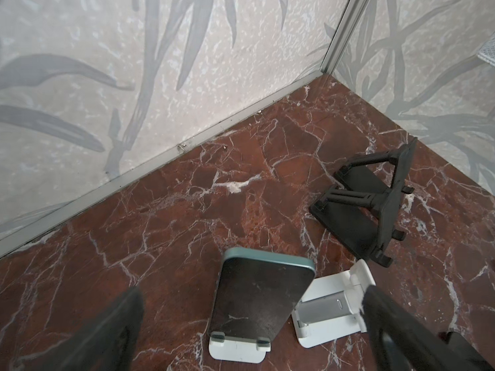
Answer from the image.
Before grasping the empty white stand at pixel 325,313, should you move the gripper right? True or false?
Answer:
True
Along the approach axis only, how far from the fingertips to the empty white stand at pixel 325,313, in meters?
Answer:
0.093 meters
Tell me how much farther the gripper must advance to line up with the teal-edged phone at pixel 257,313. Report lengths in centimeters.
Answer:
6.4 centimeters
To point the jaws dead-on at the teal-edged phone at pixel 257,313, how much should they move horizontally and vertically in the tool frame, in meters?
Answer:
Right by 0.003 meters, then down by 0.113 meters
